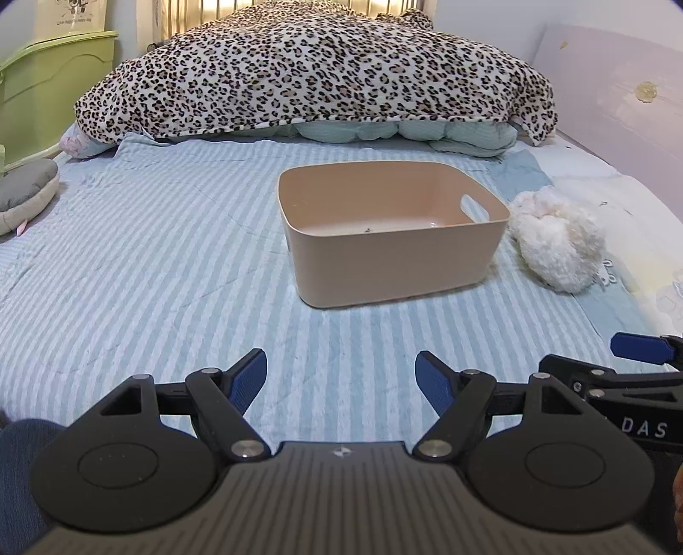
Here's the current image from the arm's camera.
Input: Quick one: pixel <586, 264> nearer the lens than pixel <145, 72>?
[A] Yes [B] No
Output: A
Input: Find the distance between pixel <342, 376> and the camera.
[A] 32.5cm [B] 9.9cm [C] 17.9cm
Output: A
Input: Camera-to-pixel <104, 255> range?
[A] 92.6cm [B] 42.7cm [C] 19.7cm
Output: B
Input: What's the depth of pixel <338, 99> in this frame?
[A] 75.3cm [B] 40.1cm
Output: A
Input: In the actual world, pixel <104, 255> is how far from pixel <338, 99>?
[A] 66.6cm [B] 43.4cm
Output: A
